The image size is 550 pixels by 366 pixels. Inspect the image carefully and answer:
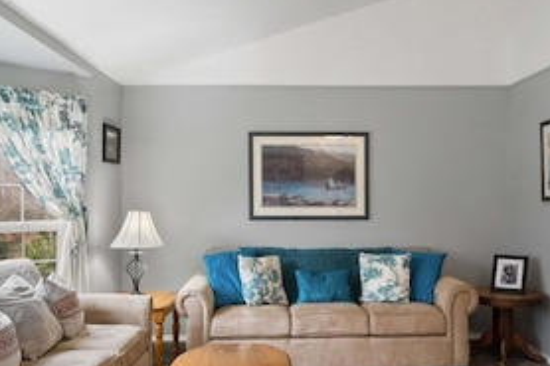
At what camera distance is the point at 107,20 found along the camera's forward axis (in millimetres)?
3214

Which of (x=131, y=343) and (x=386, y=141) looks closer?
(x=131, y=343)

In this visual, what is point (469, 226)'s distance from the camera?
4277 mm

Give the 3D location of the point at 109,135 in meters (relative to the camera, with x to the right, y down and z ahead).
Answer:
(-1.35, -0.38, 4.21)

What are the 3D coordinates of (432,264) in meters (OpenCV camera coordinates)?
(1.28, 0.66, 3.89)

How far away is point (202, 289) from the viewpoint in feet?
11.8

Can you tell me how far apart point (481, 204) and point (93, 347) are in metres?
3.32

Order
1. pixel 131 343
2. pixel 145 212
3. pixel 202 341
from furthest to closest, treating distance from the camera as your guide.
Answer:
pixel 145 212 → pixel 202 341 → pixel 131 343

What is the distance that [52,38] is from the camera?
327 cm

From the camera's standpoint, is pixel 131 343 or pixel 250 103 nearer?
pixel 131 343

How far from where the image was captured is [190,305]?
3.52 meters

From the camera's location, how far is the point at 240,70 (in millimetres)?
4422

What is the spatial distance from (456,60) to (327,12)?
1201mm

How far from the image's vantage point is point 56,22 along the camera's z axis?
3099 millimetres

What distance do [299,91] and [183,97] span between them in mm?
1036

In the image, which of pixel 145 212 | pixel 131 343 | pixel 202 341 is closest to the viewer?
pixel 131 343

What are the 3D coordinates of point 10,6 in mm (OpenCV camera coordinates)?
(-1403, -934, 2783)

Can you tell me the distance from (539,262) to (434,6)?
233cm

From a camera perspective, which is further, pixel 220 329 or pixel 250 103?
pixel 250 103

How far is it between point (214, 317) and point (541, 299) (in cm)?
242

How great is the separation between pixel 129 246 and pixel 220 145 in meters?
1.21

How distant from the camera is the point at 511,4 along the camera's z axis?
419 cm

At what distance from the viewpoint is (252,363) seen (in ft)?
7.88
